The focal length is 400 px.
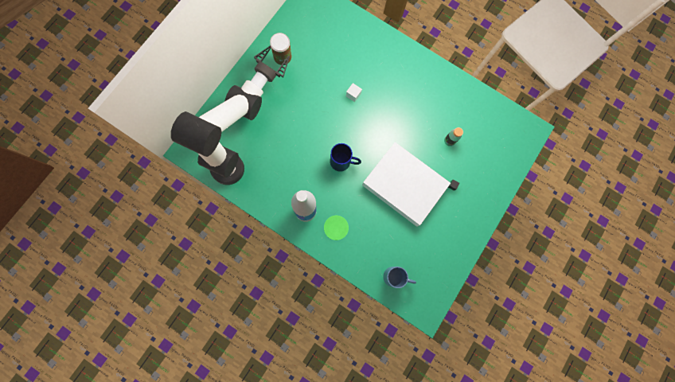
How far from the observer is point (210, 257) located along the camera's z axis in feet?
7.444

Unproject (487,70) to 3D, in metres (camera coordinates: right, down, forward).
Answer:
(0.972, -0.781, 2.565)

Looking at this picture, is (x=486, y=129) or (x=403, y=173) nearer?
(x=403, y=173)

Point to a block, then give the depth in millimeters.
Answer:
(353, 92), 1450 millimeters

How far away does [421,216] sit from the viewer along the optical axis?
1.366 meters

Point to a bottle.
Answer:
(304, 205)

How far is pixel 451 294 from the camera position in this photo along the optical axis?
136.7cm

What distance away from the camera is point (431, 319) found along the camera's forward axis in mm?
1348

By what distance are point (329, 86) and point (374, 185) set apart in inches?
16.77

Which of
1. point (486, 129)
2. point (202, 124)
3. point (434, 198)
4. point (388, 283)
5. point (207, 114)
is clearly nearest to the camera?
point (202, 124)

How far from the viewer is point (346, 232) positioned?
138.9cm

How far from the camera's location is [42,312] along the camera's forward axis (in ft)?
7.140

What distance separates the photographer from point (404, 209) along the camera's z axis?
1.368 meters

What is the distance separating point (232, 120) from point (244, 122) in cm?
25.6

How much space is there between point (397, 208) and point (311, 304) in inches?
43.37

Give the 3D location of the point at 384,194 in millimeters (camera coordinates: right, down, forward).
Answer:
(165, 12, 1376)

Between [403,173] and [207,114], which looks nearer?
[207,114]

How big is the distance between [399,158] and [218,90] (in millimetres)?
715

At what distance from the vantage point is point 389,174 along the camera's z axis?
1.390m

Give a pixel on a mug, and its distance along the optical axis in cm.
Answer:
[396,277], 136.6 cm
